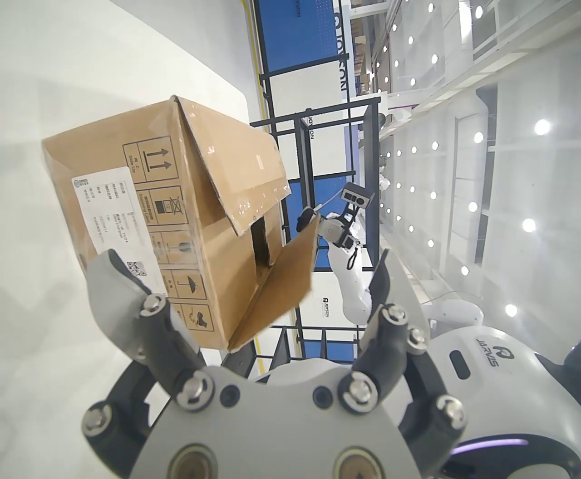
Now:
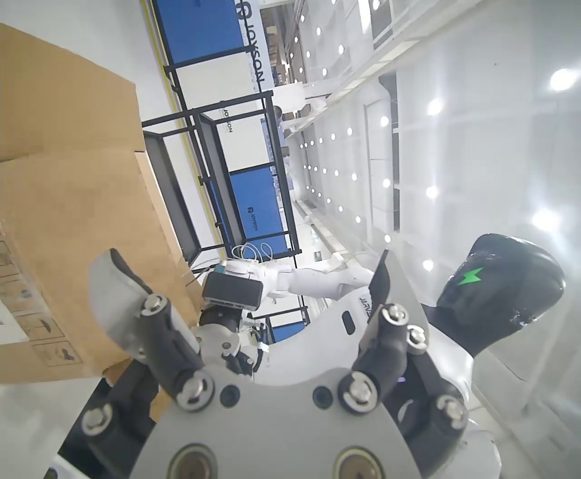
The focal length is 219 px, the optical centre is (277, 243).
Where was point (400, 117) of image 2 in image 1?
[498, 134]
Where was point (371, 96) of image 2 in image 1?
[466, 109]
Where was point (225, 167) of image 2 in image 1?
[311, 171]
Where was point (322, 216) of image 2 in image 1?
[389, 234]
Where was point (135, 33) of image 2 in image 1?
[237, 42]
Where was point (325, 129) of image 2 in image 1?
[406, 142]
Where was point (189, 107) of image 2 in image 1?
[276, 114]
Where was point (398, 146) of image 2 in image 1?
[493, 167]
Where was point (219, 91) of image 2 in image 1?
[306, 99]
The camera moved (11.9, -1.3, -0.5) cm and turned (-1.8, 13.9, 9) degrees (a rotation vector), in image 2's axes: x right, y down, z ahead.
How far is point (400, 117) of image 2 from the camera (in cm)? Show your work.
In image 1: (498, 134)
Lens distortion: too large to triangulate
Depth ≈ 391.4 cm
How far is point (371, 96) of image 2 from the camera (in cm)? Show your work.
In image 1: (466, 109)
Lens distortion: too large to triangulate
Depth ≈ 426.8 cm
